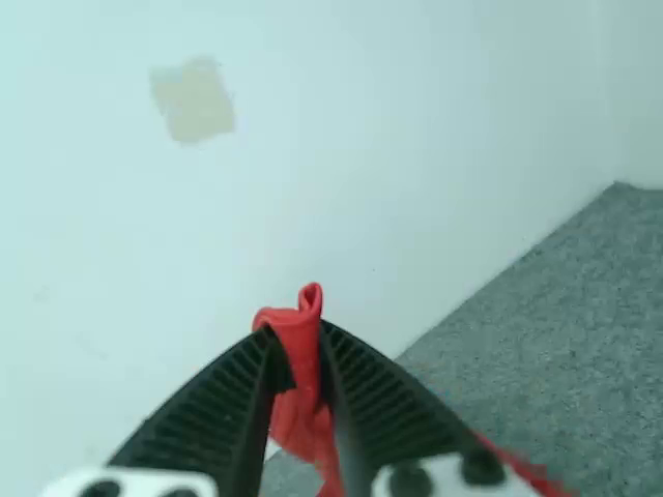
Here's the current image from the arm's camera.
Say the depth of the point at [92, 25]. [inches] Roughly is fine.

14

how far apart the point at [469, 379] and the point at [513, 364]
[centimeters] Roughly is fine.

5

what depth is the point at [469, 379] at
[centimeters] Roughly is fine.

53

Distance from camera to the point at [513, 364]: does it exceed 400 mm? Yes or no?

Yes.

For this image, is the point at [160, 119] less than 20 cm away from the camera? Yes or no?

No.

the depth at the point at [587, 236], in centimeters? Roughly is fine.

65

